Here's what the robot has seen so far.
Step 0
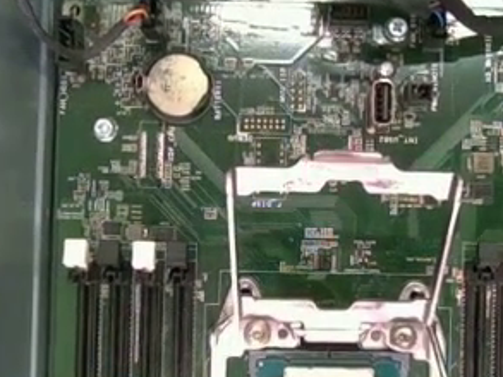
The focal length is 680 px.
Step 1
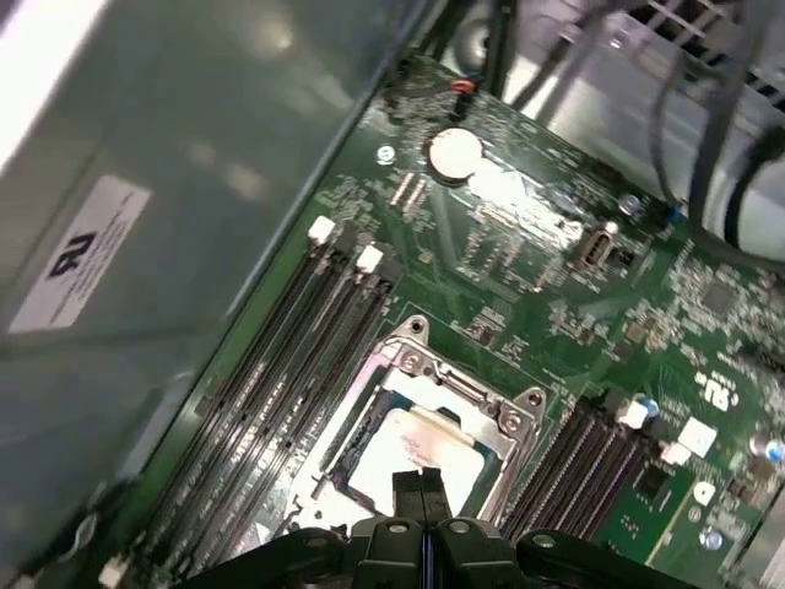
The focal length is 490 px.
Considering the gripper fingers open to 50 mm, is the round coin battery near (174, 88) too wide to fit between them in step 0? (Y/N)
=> N.
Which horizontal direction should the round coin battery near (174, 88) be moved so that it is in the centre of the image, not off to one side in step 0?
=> Right.
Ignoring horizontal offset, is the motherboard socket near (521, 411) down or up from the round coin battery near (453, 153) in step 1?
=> Down.
